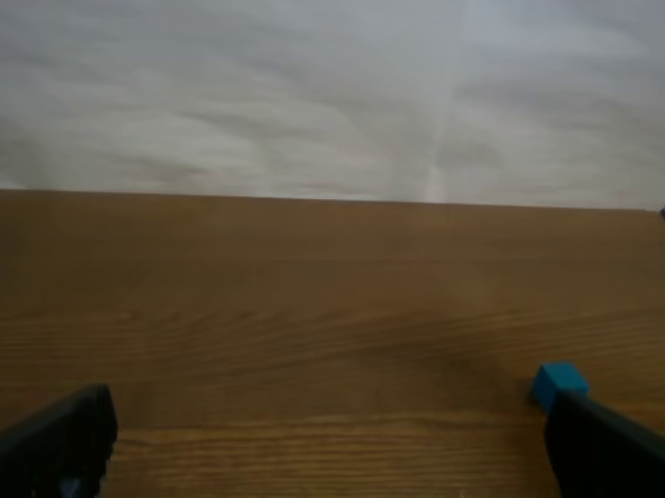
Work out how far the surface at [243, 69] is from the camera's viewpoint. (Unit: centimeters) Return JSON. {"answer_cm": 54.8}
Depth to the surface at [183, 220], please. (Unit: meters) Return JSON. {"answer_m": 0.551}
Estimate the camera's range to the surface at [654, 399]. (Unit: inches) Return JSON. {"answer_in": 14.3}
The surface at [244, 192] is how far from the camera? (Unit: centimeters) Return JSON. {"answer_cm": 63.2}
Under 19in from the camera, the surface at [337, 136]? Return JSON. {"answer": false}
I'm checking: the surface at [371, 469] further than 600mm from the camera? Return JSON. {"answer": false}
